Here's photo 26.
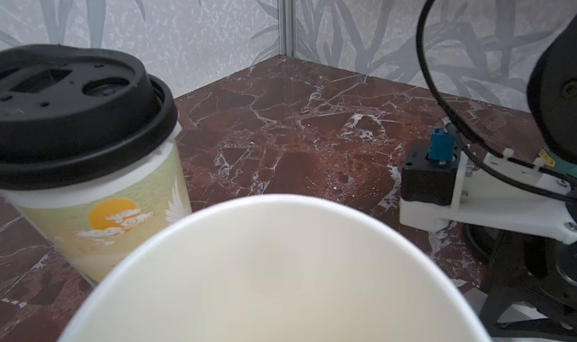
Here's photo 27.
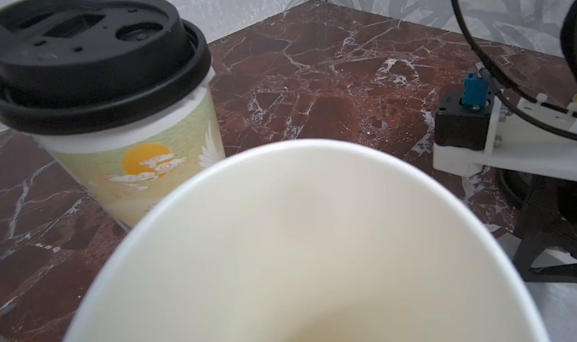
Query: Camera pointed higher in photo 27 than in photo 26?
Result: no
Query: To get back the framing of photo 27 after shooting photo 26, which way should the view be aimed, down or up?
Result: down
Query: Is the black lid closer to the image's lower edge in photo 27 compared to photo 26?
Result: no
